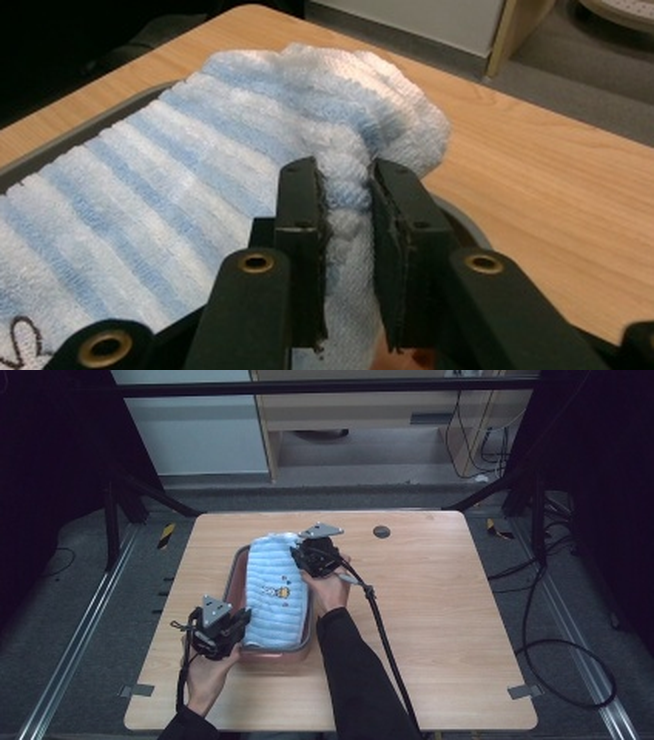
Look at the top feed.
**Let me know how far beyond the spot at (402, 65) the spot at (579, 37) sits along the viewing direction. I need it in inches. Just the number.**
43.8

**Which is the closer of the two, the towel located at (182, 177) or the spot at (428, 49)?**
towel located at (182, 177)

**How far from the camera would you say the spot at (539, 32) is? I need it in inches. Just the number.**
60.4

